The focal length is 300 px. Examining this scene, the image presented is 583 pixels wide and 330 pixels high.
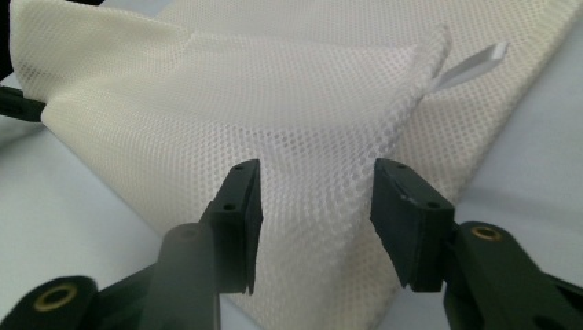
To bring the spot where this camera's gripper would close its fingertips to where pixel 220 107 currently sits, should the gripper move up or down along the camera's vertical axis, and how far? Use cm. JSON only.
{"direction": "up", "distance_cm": 4.6}

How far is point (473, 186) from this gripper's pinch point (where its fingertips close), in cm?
9.7

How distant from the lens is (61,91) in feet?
0.97

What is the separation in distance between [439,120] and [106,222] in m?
0.23

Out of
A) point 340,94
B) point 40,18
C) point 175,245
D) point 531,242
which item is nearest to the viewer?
point 175,245

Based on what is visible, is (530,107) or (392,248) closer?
(392,248)

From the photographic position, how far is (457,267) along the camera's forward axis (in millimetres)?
65

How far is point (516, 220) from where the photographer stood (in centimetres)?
14.1

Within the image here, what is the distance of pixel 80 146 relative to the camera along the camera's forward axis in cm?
24.9

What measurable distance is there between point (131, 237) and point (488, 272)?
0.688 feet

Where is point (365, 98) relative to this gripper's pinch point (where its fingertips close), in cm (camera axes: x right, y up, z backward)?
(3.5, 4.6, -6.6)

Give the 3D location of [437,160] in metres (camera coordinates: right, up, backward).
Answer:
(0.071, 0.002, -0.144)

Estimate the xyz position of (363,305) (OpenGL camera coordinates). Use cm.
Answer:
(2.5, -4.9, -10.3)

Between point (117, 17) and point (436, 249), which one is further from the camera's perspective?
point (117, 17)

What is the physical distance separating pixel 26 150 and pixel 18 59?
0.09 metres

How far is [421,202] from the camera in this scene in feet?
0.23

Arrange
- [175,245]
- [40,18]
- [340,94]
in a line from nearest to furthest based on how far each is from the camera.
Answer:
[175,245], [340,94], [40,18]

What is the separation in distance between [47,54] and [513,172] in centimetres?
39.0

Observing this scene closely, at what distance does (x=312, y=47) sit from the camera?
22.3cm

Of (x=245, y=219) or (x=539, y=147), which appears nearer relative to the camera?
(x=245, y=219)

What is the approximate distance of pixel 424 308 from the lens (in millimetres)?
134

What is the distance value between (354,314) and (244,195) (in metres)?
0.06

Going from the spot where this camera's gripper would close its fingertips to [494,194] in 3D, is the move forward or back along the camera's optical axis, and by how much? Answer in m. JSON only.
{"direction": "forward", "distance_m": 0.039}

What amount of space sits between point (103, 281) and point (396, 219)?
0.635 ft

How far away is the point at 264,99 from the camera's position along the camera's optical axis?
0.20 meters

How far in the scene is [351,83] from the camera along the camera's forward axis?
0.19 meters

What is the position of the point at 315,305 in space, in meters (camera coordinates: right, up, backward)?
(0.008, -0.048, -0.101)
